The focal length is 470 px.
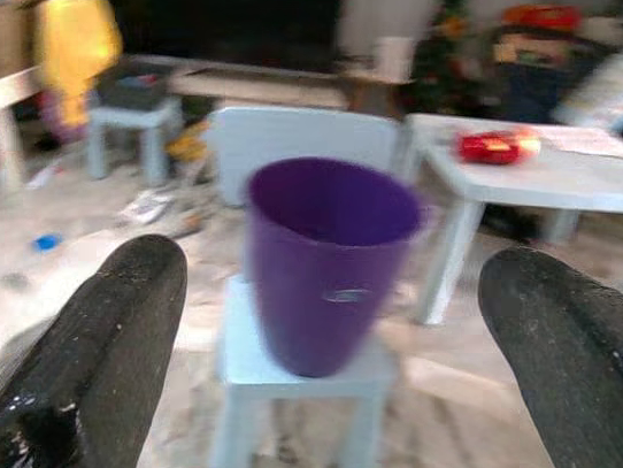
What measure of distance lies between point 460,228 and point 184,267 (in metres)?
1.201

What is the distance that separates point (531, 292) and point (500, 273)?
0.45 inches

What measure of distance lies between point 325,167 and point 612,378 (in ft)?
2.617

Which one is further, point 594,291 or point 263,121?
point 263,121

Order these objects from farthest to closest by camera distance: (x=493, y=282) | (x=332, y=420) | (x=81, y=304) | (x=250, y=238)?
1. (x=332, y=420)
2. (x=250, y=238)
3. (x=493, y=282)
4. (x=81, y=304)

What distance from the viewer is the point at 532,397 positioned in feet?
0.274

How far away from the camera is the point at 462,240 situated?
1.243 m

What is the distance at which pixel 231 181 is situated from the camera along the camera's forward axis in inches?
36.48

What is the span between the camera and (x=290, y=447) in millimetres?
1013

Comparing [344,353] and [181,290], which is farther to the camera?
[344,353]

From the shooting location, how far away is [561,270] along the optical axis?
0.086m

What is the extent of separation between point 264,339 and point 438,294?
25.87 inches

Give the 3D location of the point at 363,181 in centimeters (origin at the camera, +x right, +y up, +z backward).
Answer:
(9.5, 9.7, -85.0)

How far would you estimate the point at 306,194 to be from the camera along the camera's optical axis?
86.7cm

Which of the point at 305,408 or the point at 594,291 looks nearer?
the point at 594,291

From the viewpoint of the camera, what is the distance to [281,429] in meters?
1.047

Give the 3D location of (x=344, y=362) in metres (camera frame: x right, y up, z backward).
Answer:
(0.058, -0.227, -0.832)

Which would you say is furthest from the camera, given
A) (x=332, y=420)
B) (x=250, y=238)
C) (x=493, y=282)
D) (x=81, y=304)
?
(x=332, y=420)

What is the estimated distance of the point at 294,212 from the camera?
87.4cm

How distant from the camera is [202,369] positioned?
1162mm

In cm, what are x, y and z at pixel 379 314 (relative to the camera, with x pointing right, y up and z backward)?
(11.5, -13.5, -79.1)

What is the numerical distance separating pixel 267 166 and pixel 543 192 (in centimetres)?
73.9

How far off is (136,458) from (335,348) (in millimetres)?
740
